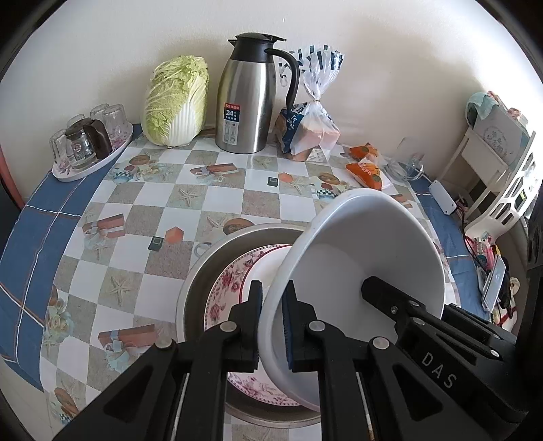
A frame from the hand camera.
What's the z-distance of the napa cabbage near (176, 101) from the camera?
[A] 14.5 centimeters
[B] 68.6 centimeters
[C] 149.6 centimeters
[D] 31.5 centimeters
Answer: [D]
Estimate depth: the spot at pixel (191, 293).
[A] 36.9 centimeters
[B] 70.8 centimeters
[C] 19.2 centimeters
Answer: [C]
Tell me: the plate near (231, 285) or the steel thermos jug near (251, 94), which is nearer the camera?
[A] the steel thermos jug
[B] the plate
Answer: [B]
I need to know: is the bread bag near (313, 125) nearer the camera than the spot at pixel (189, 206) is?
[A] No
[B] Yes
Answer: [A]
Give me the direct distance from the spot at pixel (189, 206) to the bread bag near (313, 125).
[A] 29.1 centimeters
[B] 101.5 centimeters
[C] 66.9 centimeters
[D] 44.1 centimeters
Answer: [A]
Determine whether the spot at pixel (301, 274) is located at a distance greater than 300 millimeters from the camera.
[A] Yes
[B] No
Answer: [B]
